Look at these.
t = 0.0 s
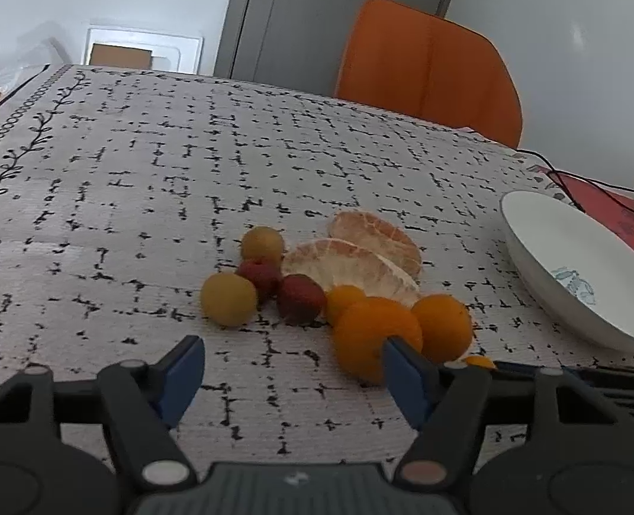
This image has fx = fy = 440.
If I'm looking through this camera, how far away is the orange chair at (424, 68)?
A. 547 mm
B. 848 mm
B.
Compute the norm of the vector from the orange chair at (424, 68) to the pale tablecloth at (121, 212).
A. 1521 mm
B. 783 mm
B.
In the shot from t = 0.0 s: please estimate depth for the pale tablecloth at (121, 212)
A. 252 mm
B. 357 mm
A.
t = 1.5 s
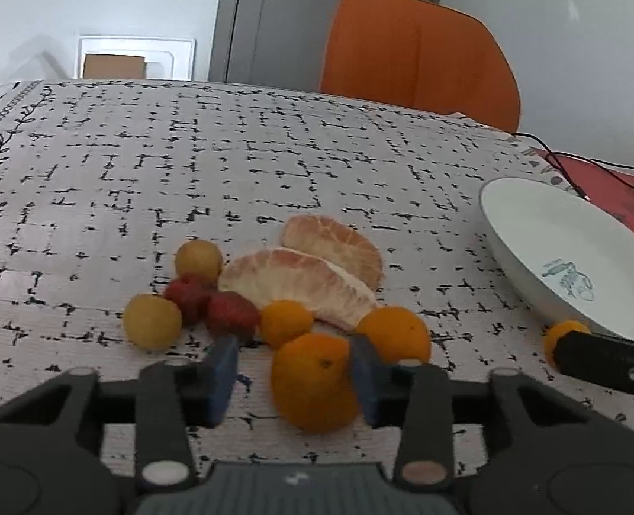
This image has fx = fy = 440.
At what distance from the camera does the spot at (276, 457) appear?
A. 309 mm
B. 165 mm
B.
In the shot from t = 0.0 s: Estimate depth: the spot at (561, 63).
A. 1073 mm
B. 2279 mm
A.
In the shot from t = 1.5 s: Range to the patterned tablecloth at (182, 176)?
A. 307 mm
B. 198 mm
A.
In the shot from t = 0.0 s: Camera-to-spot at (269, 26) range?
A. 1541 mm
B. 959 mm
A.
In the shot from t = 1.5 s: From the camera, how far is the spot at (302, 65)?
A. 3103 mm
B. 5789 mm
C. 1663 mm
C.
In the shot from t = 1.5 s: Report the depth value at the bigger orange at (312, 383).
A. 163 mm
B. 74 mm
A.
